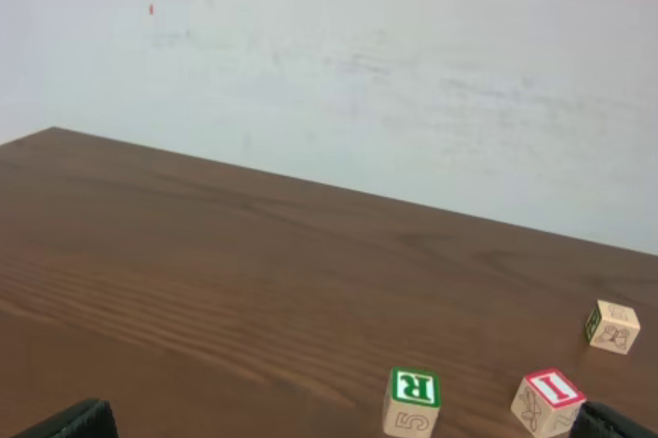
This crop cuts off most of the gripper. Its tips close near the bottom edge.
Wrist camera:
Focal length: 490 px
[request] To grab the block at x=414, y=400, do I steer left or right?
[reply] Easy: right.
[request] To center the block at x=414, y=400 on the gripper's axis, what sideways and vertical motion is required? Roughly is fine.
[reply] Go 5 cm to the right and 14 cm down.
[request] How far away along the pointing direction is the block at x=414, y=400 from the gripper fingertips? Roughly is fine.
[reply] Roughly 16 cm ahead of the tips.
